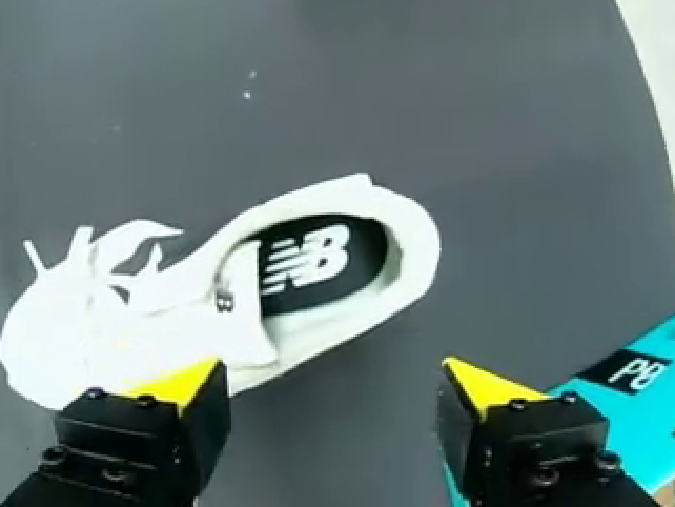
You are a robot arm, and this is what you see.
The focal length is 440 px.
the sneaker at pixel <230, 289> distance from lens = 194 mm
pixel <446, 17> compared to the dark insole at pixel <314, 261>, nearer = The dark insole at pixel <314, 261>
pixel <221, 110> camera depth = 284 mm
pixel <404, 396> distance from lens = 316 mm
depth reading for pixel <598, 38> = 317 mm
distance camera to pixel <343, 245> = 243 mm
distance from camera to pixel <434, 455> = 323 mm
